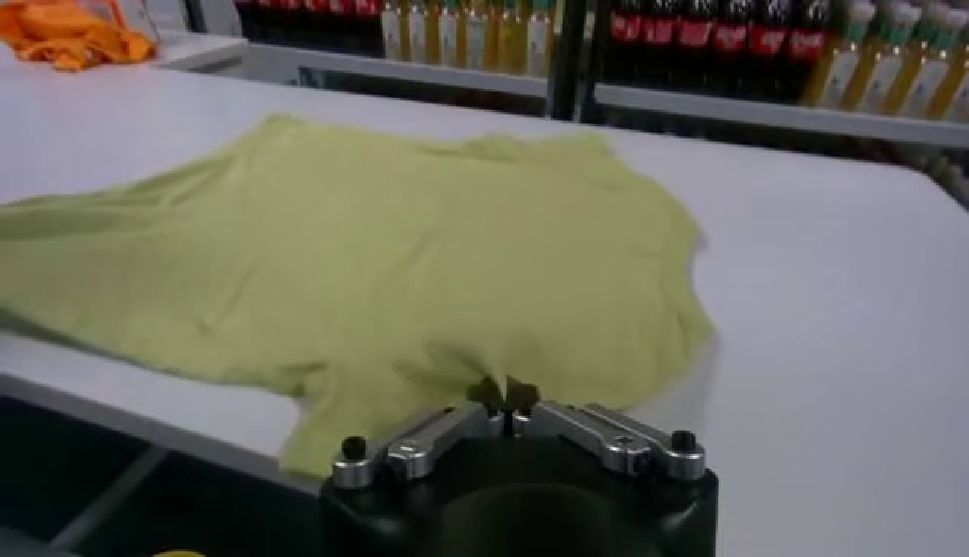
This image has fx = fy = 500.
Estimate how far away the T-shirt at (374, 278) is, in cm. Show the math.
Physical size ≈ 50.1 cm
Endpoints: (87, 345), (685, 207)
Apparent size = sqrt((685 - 87)^2 + (345 - 207)^2) = 614 px
Distance from the camera = focal length * physical size / apparent size = 500 * 50.1 / 614 = 40.8 cm
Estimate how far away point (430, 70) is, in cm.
120.5
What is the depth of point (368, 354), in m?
0.32
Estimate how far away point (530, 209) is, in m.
0.48
